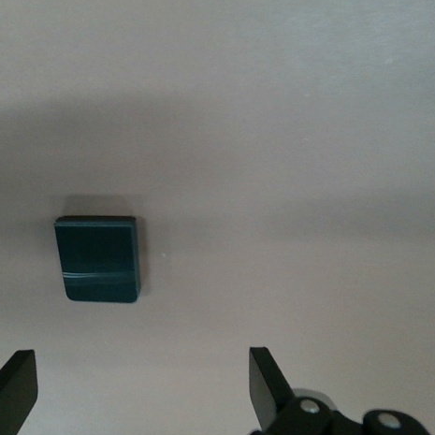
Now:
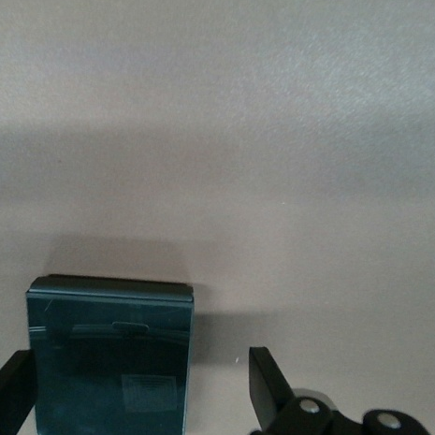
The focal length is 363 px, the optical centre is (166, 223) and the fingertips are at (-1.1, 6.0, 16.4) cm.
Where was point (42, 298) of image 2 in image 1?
[66, 226]
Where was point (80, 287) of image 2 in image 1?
[93, 221]
